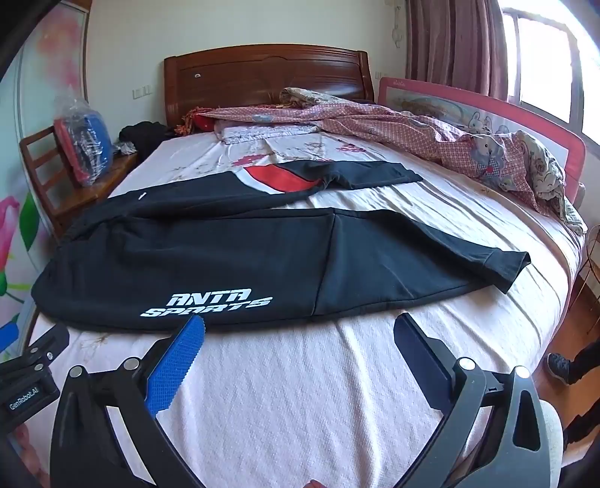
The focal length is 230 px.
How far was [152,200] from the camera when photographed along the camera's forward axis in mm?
429

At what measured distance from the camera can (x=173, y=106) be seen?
51.61 inches

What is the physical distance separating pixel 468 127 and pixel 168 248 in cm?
164.4

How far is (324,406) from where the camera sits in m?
0.16

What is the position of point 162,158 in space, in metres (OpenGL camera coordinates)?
(-0.556, 0.373, -0.764)

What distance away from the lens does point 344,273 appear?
253mm

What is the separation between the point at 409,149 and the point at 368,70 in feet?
5.59

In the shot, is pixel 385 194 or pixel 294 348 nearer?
pixel 294 348

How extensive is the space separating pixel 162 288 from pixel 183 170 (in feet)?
1.65

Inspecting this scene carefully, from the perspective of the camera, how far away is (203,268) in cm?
26.7

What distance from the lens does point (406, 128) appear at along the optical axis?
2.369ft

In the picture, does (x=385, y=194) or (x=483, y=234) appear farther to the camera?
(x=385, y=194)

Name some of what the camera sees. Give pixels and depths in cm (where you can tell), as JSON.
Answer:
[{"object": "crumpled pink quilt", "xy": [469, 150], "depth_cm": 54.0}, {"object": "wooden headboard", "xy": [263, 75], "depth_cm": 144.8}, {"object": "pink bed rail", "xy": [525, 124]}]

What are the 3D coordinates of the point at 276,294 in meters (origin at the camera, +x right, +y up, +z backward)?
(-0.024, -0.043, -0.231)

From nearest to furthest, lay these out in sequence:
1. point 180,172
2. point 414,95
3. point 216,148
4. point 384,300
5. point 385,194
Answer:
point 384,300, point 385,194, point 180,172, point 216,148, point 414,95

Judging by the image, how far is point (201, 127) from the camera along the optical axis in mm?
1143

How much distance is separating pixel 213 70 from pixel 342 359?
6.571 ft

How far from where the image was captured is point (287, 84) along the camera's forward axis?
60.74 inches
